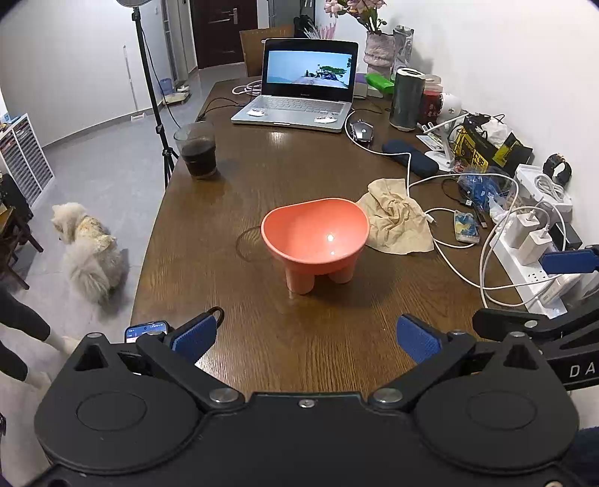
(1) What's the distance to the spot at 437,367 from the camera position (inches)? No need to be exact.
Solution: The depth is 3 in.
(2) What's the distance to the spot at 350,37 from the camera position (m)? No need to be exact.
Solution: About 1.49 m.
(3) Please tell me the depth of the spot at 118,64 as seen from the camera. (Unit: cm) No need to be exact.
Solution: It's about 212 cm away.
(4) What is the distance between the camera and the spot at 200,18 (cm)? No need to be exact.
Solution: Looks like 305 cm.
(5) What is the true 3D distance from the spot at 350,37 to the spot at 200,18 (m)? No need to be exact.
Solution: It's about 3.30 m.
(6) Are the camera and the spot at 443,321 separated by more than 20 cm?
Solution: Yes
